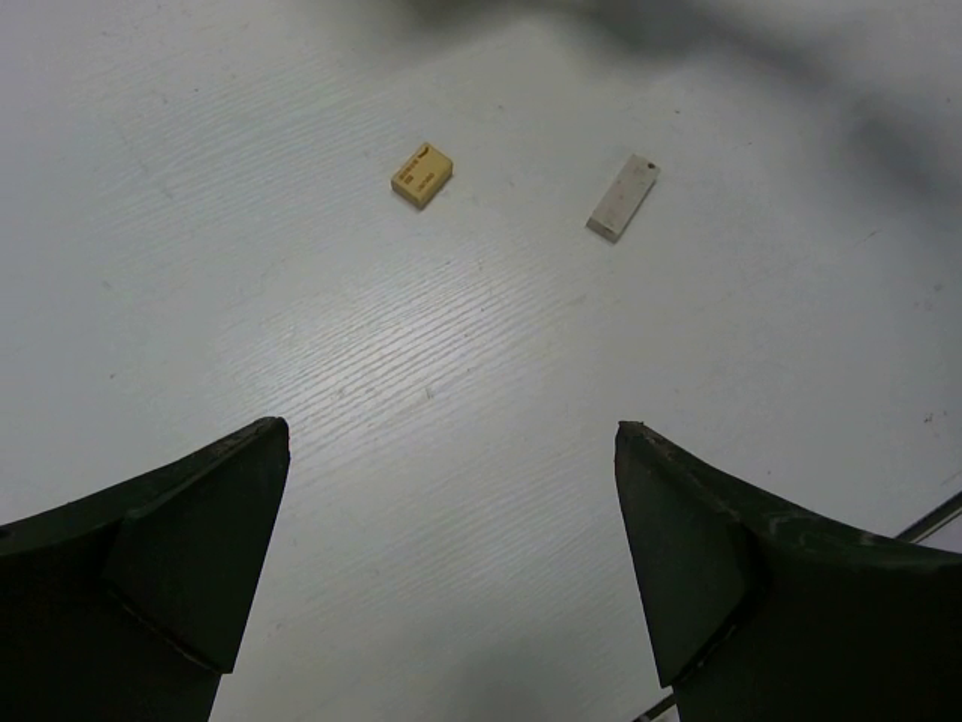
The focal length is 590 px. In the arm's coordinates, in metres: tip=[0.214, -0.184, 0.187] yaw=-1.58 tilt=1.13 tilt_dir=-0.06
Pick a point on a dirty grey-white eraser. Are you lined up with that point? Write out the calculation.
Dirty grey-white eraser: at (633, 184)
Going straight down, the gripper lands at: (424, 476)
Error right in the picture ≈ 0.122 m
Error up in the picture ≈ 0.176 m
Picture right, in the arm's axes = (cos(yaw), sin(yaw)) = (cos(-1.58), sin(-1.58)) = (-0.009, -1.000)
Picture up, in the arm's axes = (-sin(yaw), cos(yaw)) = (1.000, -0.009)
Move = error right · picture right + error up · picture up = 0.122 · (-0.009, -1.000) + 0.176 · (1.000, -0.009) = (0.175, -0.124) m
New position = tip + move = (0.214, -0.184) + (0.175, -0.124) = (0.389, -0.308) m
Distance to move = √(0.175² + (-0.124)²) = 0.214 m
Lined up (within 0.02 m)? 0.214 ≥ 0.02, so no
